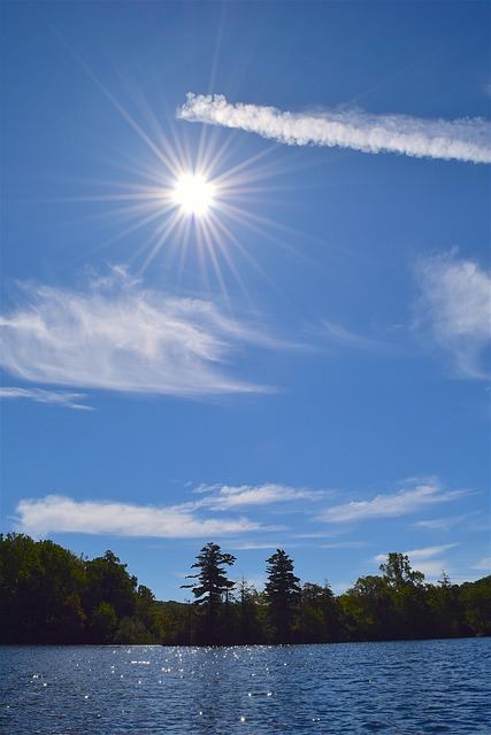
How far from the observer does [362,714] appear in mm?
36000

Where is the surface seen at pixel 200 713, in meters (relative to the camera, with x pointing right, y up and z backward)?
(-2.70, -20.87, -38.28)

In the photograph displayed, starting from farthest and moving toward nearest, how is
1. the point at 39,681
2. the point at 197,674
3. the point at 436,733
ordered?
the point at 197,674, the point at 39,681, the point at 436,733

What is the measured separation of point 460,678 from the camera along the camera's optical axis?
5462cm

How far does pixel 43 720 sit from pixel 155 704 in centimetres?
977

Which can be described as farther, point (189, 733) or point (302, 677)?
point (302, 677)

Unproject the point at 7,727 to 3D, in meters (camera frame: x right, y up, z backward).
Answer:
(-12.29, -18.62, -32.84)

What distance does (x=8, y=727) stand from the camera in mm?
32844

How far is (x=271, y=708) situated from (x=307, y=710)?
2441 mm

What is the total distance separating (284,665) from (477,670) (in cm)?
2456

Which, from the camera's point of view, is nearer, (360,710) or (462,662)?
(360,710)

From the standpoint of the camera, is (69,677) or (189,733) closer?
(189,733)

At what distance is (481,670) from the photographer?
204ft

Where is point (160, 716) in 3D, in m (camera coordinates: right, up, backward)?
(-5.02, -20.60, -37.53)

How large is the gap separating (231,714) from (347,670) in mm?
34296

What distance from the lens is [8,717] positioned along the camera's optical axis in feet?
118

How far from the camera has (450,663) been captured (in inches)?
2835

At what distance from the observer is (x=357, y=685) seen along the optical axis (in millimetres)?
51375

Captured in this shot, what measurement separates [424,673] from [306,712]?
26.8 metres

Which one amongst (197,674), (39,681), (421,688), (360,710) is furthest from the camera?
(197,674)

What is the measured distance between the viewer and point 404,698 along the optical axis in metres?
42.0

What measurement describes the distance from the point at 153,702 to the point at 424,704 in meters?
18.2

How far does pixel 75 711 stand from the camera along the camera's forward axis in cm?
3841
